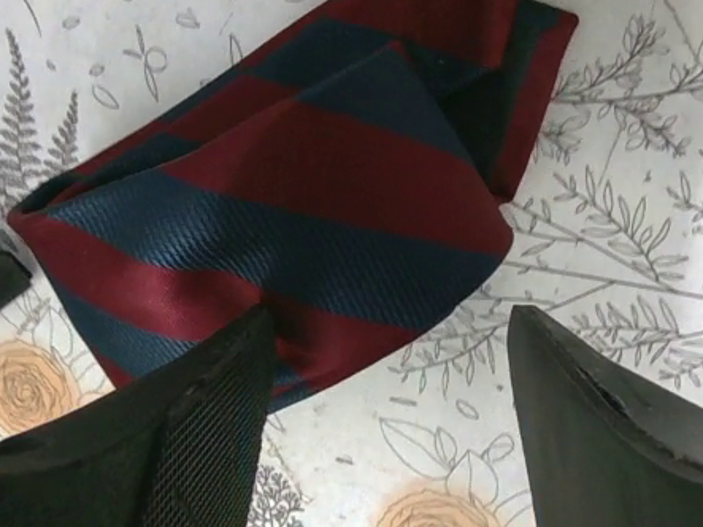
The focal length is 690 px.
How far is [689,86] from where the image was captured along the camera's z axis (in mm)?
160

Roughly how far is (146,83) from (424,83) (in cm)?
8.6

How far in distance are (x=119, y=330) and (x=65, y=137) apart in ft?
0.283

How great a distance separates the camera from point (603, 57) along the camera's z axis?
0.164m

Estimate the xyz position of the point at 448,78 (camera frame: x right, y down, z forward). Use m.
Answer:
(0.024, -0.045, 0.164)

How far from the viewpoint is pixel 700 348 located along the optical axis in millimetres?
174

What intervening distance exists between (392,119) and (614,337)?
3.39 inches

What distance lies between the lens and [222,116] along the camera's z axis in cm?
16.4

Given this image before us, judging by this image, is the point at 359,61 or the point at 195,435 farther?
the point at 359,61

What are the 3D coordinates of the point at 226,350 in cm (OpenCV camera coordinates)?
(-2.0, 1.4, 11.5)

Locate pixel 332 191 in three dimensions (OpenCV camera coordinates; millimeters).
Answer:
(-4, -15, 145)

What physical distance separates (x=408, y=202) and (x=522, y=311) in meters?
0.033

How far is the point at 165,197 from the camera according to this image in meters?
0.144

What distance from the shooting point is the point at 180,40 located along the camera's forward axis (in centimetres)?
19.5

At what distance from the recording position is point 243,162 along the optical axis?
0.143 m

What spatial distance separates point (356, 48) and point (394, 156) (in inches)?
1.37

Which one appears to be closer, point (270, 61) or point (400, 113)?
point (400, 113)

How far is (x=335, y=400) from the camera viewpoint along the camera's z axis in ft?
0.687

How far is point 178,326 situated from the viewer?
14.9cm

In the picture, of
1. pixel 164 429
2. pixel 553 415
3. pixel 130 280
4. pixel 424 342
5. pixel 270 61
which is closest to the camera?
pixel 164 429

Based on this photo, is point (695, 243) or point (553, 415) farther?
point (695, 243)

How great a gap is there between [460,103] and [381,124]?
0.030m

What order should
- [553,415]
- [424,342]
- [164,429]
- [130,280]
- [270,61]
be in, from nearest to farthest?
[164,429], [553,415], [130,280], [270,61], [424,342]
